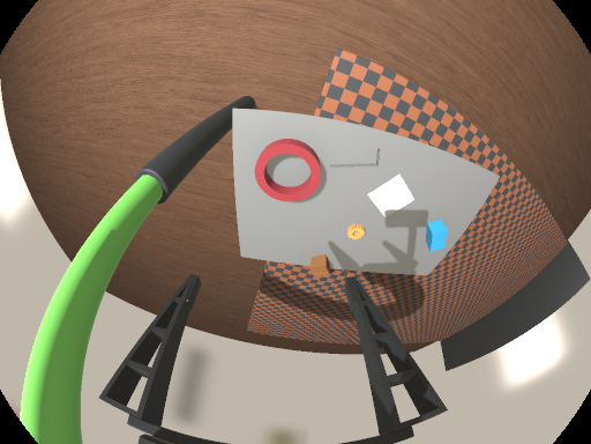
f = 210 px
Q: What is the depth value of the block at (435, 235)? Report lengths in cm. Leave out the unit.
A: 38.1
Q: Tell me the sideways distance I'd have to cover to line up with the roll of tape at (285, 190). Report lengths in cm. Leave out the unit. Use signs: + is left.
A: -0.8
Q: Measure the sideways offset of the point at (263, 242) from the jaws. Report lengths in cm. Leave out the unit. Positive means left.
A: 4.6
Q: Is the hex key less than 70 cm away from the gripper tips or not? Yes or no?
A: yes
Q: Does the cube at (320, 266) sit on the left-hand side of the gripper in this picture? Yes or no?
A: no
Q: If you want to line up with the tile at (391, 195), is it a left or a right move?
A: right
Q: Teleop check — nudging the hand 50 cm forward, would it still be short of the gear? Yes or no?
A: no
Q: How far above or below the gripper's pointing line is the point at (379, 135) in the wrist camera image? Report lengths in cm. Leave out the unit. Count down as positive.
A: -7.1
